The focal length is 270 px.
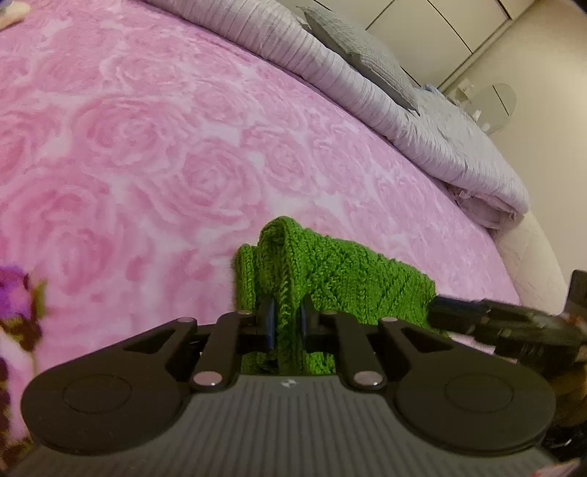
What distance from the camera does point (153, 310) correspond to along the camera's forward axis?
13.7 cm

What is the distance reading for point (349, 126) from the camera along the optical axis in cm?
57.6

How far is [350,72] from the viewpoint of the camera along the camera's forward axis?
57.1 cm

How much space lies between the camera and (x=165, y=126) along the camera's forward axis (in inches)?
9.24

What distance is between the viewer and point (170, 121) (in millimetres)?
242

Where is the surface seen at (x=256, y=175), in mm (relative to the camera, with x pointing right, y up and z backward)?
(-38, 62, -278)

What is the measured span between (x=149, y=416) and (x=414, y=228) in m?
0.519

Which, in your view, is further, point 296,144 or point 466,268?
point 466,268

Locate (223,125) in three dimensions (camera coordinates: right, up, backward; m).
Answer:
(-0.081, 0.129, -0.296)

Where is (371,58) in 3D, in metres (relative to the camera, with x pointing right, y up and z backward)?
(0.205, 0.465, -0.588)

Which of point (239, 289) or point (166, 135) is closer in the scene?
point (239, 289)

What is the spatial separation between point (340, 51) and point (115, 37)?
0.539m

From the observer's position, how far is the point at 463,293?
0.481 metres

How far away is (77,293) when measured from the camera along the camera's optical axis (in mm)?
111

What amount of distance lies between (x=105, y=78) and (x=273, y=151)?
229mm

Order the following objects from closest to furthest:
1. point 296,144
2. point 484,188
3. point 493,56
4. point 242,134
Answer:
point 242,134 < point 296,144 < point 484,188 < point 493,56

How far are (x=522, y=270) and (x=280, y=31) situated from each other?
4.228 feet

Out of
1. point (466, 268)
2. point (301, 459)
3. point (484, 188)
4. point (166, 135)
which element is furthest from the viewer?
point (484, 188)

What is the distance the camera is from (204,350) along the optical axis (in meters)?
0.071

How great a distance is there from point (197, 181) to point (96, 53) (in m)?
0.259

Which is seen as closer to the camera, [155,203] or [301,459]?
[301,459]

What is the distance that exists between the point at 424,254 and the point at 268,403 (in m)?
0.462

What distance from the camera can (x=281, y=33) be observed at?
481mm
